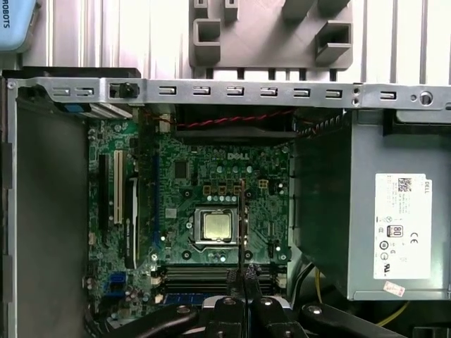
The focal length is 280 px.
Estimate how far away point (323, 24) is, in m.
0.348
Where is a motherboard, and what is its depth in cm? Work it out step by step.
Pixel: (165, 220)
Edges: (89, 219), (287, 223)
Apparent size = sqrt((287 - 89)**2 + (223 - 219)**2) = 198 px
Physical size ~ 24.2 cm
Distance = focal length * physical size / apparent size = 280 * 24.2 / 198 = 34.2 cm
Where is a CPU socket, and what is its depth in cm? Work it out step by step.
Pixel: (215, 227)
Edges: (215, 245), (216, 206)
Apparent size = sqrt((216 - 215)**2 + (245 - 206)**2) = 39 px
Physical size ~ 4.8 cm
Distance = focal length * physical size / apparent size = 280 * 4.8 / 39 = 34.5 cm
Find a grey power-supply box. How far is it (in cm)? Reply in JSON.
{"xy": [373, 223], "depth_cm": 20.2}
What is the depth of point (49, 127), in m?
0.264
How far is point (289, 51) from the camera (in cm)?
34.8
